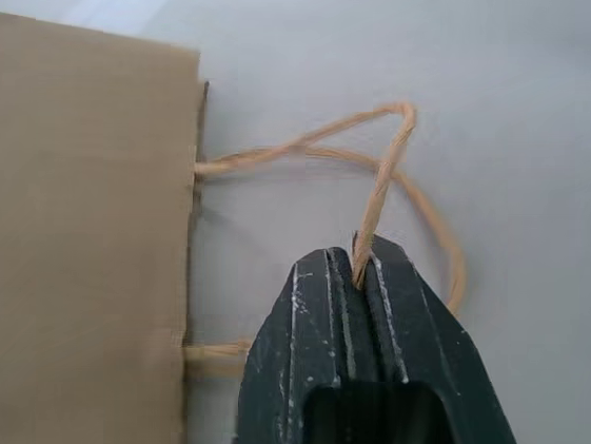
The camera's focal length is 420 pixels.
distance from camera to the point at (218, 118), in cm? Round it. 18
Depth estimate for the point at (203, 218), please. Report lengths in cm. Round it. 15
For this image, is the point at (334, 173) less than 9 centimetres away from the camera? no
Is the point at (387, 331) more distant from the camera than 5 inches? no
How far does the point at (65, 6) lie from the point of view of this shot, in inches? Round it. 10
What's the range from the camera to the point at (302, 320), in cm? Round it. 7
